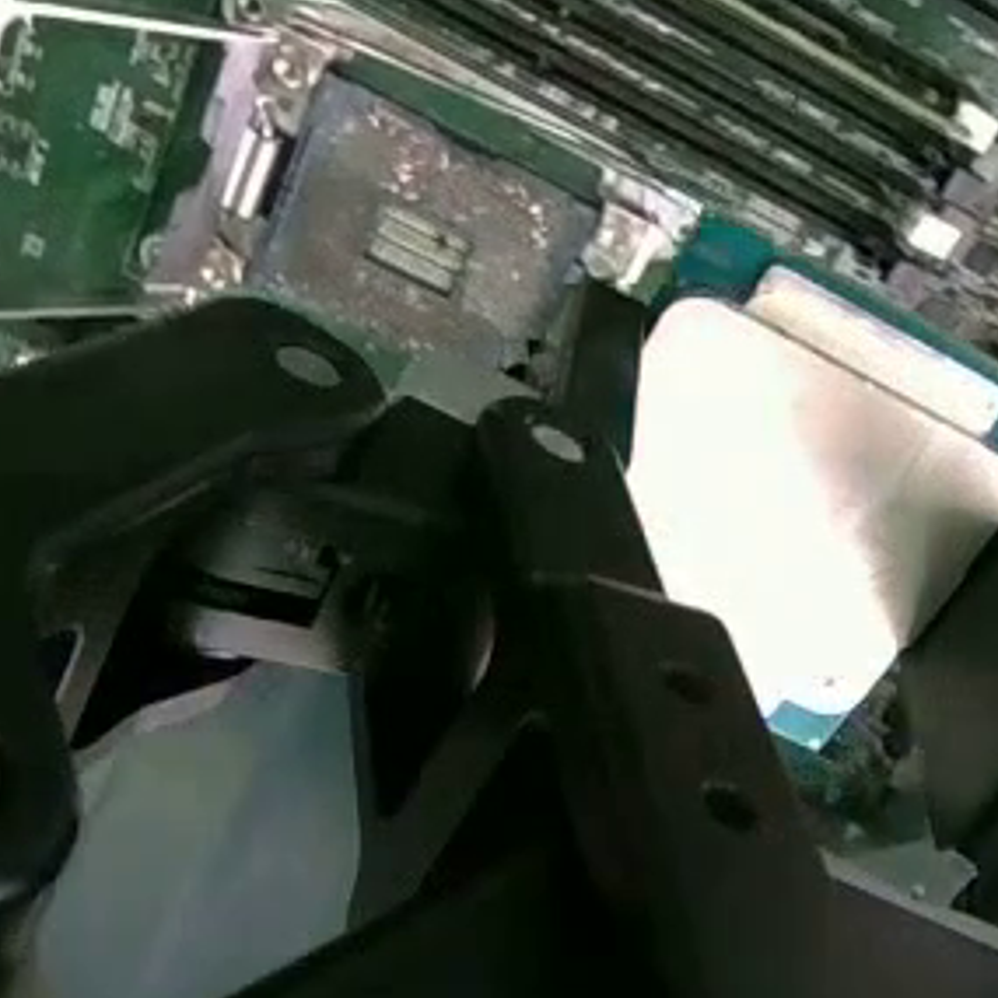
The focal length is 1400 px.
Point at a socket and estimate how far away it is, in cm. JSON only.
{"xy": [404, 232], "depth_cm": 28.1}
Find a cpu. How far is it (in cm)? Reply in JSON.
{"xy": [814, 474], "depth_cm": 14.3}
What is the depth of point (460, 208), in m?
0.278
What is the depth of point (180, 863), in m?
0.256
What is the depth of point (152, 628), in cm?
10.0
